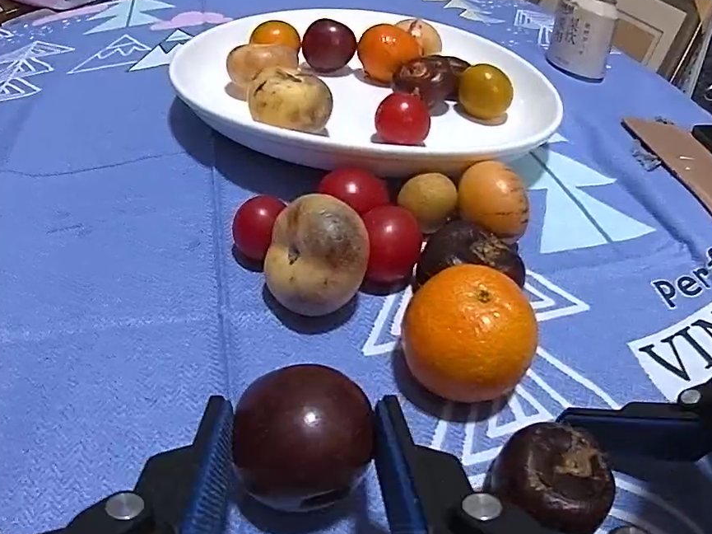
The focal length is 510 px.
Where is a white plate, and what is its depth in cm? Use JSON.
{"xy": [356, 106], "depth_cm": 31.3}
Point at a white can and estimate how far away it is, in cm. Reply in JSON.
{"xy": [585, 16], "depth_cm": 37.7}
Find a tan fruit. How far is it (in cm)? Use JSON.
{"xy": [315, 262], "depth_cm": 17.7}
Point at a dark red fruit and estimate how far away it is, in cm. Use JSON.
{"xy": [301, 433], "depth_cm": 11.5}
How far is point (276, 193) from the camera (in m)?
0.26
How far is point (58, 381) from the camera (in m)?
0.17
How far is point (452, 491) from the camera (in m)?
0.09
